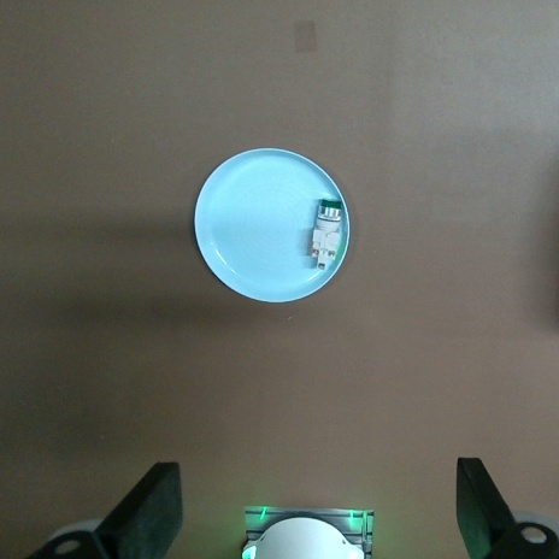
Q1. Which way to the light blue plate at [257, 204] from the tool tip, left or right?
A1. left

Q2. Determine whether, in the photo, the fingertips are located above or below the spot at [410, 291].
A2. below

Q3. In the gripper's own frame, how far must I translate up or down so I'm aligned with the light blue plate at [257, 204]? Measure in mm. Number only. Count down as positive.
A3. -135

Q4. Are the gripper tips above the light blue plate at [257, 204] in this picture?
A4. no

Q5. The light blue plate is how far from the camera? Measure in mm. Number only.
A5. 562

